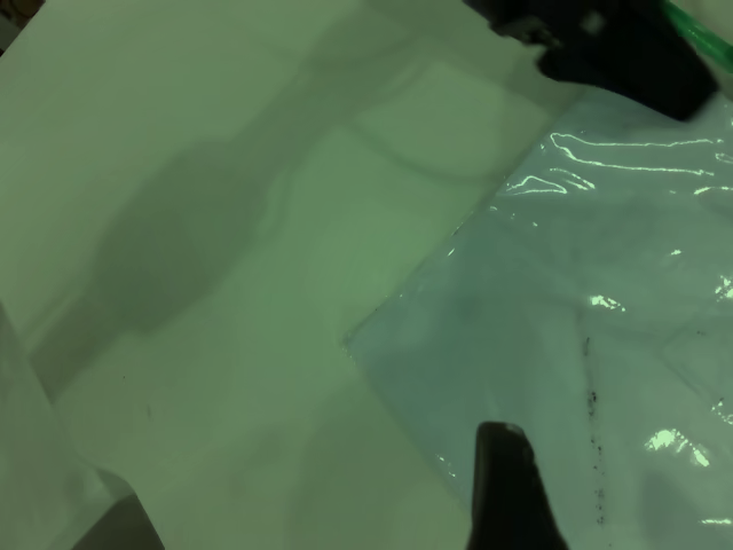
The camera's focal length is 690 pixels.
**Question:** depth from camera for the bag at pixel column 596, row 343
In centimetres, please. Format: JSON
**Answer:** {"result_cm": 32.6}

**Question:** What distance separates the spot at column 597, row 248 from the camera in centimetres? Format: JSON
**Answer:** {"result_cm": 33.8}

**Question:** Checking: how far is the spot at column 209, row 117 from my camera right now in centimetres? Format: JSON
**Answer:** {"result_cm": 49.3}

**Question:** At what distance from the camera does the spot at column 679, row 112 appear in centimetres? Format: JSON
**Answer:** {"result_cm": 32.0}

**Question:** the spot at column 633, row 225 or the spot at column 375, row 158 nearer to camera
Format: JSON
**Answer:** {"result": "spot at column 633, row 225"}

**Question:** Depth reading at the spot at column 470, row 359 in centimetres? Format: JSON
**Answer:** {"result_cm": 35.2}

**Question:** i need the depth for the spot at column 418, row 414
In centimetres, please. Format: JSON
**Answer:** {"result_cm": 35.7}

